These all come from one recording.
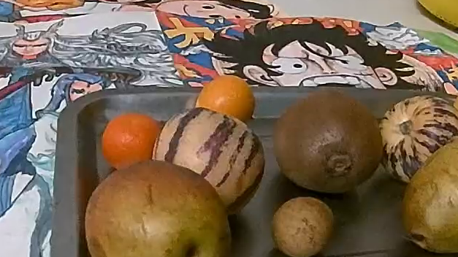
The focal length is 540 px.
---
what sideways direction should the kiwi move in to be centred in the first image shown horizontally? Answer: Left.
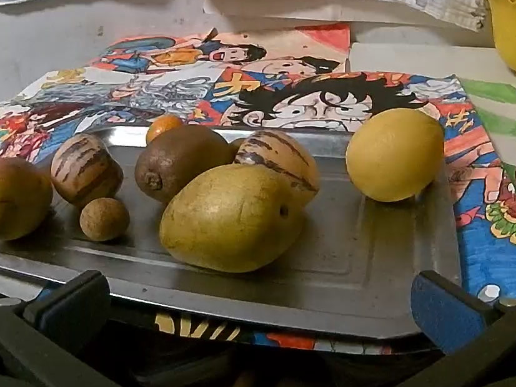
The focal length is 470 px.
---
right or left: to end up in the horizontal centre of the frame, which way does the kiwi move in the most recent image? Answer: Right.
